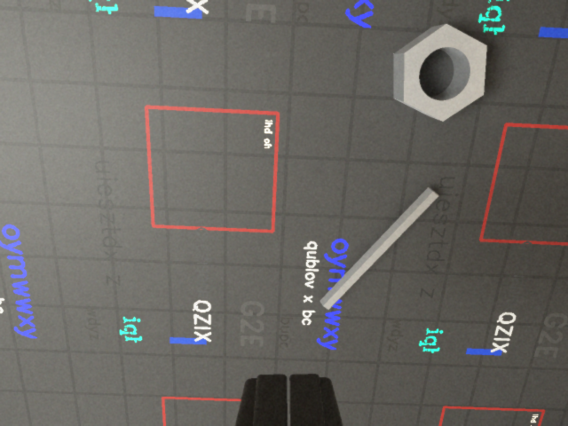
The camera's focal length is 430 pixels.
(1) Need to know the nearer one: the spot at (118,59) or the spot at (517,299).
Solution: spot at (118,59)
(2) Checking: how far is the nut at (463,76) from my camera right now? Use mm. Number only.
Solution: 176
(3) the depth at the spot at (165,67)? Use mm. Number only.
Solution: 185
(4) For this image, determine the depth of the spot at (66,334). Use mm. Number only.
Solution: 229
